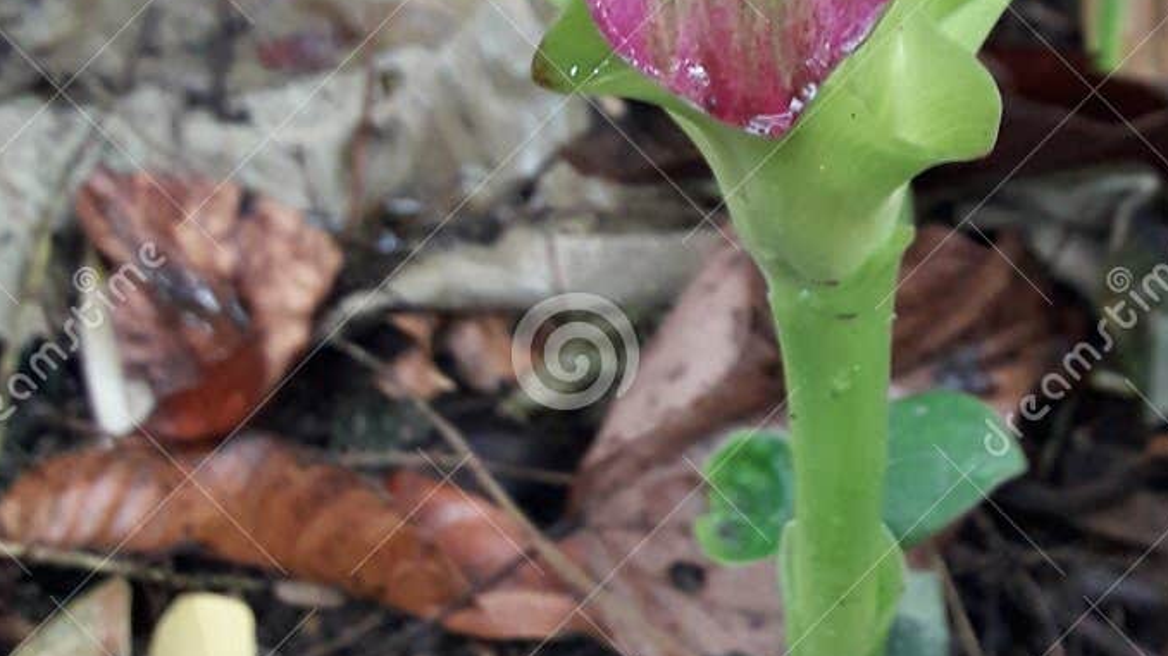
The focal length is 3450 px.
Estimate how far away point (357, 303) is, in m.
0.404
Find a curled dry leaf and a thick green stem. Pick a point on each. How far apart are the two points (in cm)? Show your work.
Curled dry leaf: at (298, 529), depth ≈ 38.2 cm
Thick green stem: at (834, 620), depth ≈ 29.8 cm
Gap in the image plane ≈ 5.9 cm
Depth gap = 38.2 − 29.8 = 8.4 cm
Straight-line distance = √(gap in the image plane² + depth gap²) = √(5.9² + 8.4²) = 10.3 cm
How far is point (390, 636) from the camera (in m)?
0.382
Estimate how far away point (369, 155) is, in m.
0.411
